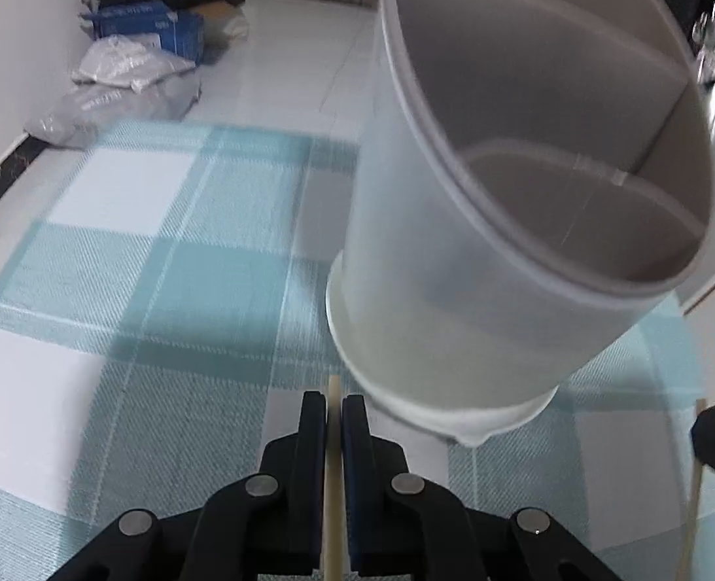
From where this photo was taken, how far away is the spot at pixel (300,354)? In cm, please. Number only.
18.0
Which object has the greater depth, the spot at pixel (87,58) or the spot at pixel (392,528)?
spot at pixel (87,58)
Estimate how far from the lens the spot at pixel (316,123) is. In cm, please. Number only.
105.0
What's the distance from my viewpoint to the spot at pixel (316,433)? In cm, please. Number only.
9.8
